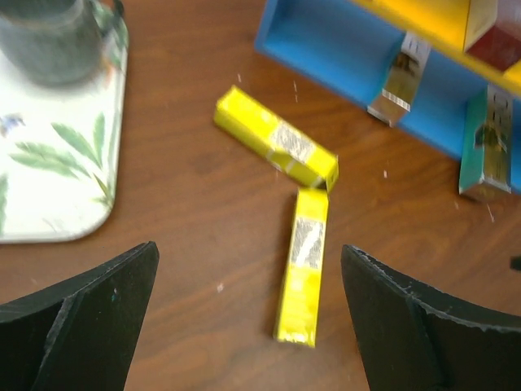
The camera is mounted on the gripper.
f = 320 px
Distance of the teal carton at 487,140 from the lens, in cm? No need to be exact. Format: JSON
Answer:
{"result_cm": 45}
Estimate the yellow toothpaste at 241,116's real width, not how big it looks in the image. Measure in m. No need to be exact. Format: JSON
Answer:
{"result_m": 0.05}
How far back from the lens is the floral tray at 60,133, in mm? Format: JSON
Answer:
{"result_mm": 342}
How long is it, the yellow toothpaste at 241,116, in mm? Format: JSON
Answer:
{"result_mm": 174}
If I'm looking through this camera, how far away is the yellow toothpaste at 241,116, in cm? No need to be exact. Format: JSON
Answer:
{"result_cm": 38}
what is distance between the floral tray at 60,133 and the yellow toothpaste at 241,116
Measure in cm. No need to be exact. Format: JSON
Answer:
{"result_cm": 20}
